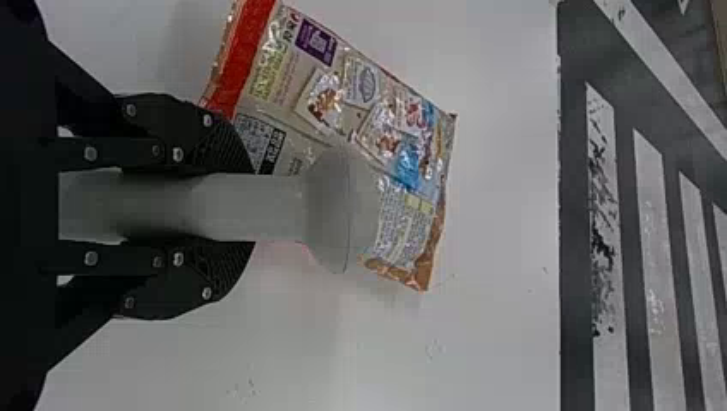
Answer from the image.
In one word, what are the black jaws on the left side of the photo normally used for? Gripping
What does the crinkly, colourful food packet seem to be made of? Shiny plastic film
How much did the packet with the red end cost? I can't tell what it cost from the photo.
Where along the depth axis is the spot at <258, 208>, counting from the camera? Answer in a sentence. The camera is separated from the spot at <258, 208> by 18.2 centimetres.
